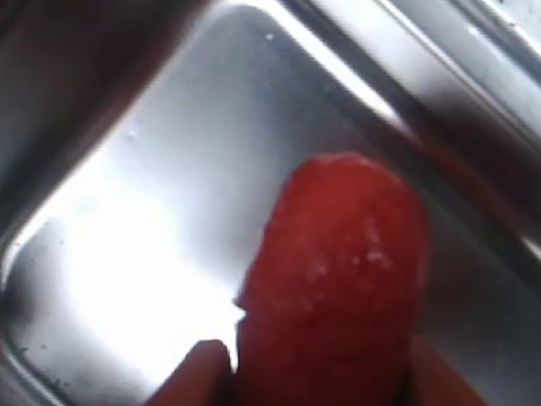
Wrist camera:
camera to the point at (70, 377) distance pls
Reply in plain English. The range from the camera to the point at (70, 377) is 160 mm.
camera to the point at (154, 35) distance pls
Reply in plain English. The range from the camera to the point at (154, 35) is 138 mm.
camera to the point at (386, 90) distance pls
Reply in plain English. The range from the camera to the point at (386, 90) is 137 mm.
